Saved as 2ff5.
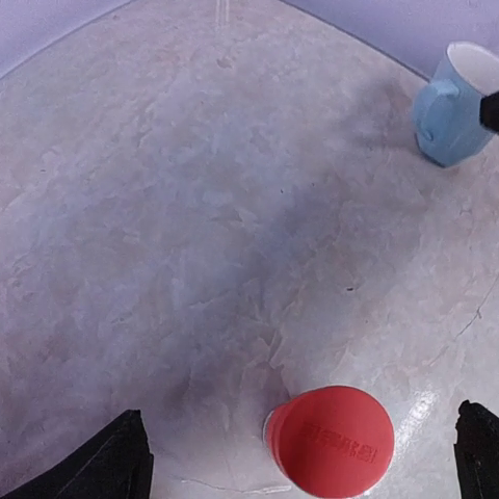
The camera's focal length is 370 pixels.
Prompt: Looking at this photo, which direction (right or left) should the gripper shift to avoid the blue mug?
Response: left

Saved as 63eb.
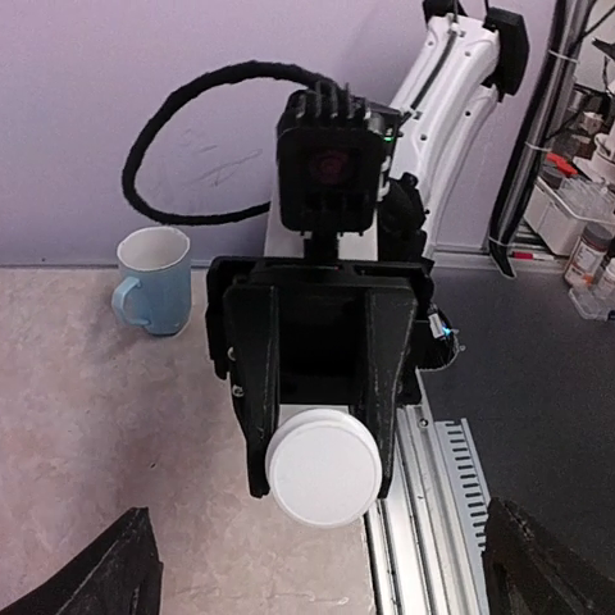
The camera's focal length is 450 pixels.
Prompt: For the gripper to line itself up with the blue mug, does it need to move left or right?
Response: left

